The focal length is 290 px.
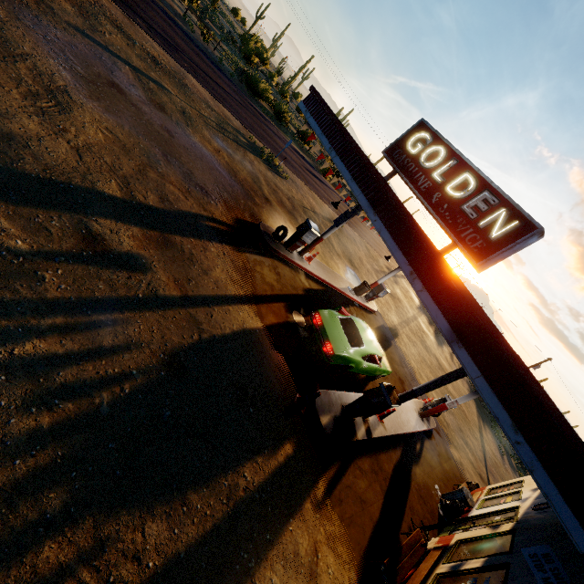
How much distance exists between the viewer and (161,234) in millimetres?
7227

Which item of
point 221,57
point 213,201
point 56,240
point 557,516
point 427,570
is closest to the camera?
point 557,516

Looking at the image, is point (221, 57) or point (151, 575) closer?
point (151, 575)

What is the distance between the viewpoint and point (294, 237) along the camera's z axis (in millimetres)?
12555

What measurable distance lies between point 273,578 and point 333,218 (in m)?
23.2

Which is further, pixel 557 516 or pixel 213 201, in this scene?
pixel 213 201

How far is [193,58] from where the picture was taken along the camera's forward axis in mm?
18203

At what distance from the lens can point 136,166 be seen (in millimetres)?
7980

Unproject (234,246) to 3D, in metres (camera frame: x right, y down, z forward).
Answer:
(-1.91, -1.51, 9.77)

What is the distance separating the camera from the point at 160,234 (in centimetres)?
719

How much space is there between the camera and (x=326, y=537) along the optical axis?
5957mm

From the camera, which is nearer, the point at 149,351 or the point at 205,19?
the point at 149,351

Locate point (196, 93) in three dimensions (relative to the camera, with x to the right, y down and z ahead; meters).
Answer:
(-4.90, -10.20, 15.00)

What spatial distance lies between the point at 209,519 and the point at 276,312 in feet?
18.9

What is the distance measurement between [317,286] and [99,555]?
1135 centimetres

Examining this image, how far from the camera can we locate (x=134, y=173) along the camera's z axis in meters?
7.73

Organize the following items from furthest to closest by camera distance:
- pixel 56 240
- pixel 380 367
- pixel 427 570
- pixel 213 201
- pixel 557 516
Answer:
1. pixel 380 367
2. pixel 213 201
3. pixel 427 570
4. pixel 56 240
5. pixel 557 516

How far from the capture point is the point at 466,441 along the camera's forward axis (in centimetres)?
1952

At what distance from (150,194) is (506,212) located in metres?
9.09

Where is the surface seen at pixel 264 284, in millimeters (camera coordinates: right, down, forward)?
(-943, -263, 9891)

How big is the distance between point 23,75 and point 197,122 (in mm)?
7217

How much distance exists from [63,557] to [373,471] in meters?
7.81

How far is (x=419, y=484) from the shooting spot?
10570 mm
